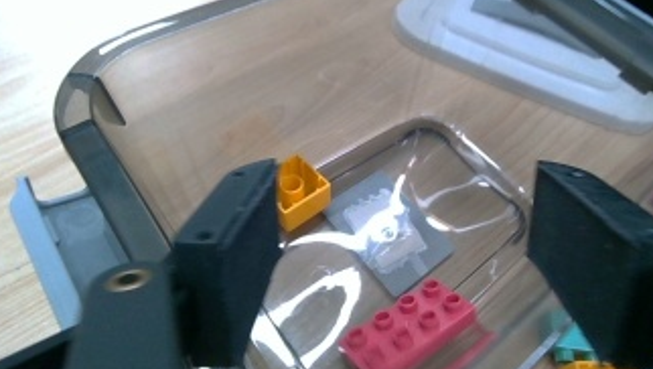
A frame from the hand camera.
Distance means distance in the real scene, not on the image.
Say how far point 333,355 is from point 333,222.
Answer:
about 3.0in
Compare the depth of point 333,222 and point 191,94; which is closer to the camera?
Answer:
point 191,94
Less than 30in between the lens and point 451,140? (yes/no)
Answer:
yes
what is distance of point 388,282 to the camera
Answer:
about 9.8in
